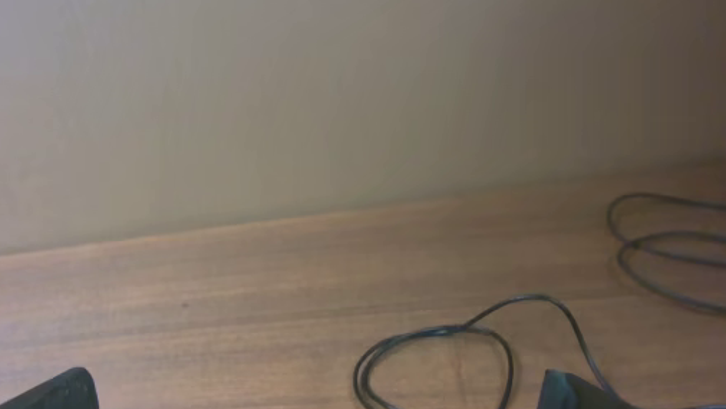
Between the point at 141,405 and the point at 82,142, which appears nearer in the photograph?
the point at 141,405

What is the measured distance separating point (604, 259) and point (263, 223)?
1.315ft

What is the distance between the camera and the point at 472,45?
1.847 feet

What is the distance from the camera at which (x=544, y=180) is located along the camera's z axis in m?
0.631

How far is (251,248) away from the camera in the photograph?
56.2 centimetres

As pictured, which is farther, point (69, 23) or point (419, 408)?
point (69, 23)

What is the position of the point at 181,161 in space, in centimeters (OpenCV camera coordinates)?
(-24.3, -5.7, 60.6)

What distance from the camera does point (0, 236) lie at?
0.641 meters

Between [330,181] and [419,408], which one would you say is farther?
[330,181]

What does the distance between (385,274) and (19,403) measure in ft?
1.355

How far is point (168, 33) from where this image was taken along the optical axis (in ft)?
1.771

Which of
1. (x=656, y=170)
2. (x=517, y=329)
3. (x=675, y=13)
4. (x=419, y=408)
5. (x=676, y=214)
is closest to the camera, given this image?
(x=419, y=408)

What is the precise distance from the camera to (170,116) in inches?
22.88

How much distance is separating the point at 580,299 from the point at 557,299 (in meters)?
0.018

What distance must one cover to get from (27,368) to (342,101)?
1.440 ft

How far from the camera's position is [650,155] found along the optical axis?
0.625m

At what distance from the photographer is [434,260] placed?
1.594 ft

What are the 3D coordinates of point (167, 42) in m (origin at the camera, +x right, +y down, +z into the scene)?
(-0.235, -0.194, 0.544)

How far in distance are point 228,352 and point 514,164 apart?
42.9 cm

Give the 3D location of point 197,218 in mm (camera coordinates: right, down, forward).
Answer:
(-235, 20, 641)

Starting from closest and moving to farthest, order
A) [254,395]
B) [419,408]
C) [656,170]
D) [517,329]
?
[419,408]
[254,395]
[517,329]
[656,170]

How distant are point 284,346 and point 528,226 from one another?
300 mm

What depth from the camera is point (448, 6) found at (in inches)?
21.45
